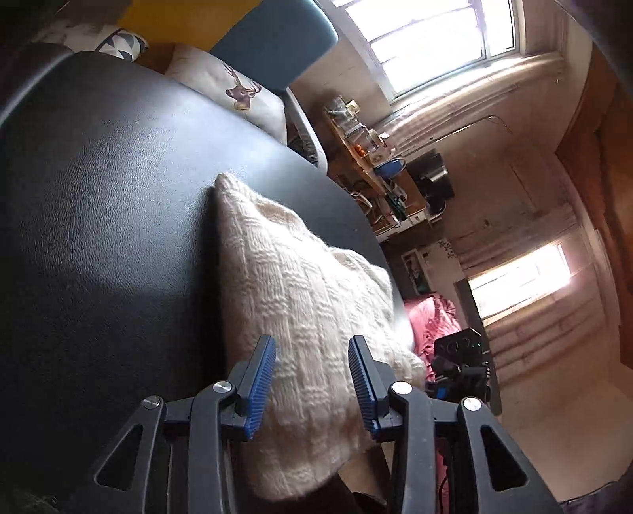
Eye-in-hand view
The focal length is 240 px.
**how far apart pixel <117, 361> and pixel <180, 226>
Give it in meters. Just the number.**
0.14

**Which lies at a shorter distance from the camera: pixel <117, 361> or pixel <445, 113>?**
pixel <117, 361>

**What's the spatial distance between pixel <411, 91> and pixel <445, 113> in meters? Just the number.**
0.32

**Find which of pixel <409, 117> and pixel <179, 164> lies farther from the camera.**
pixel <409, 117>

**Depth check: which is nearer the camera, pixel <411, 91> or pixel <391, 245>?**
pixel <411, 91>

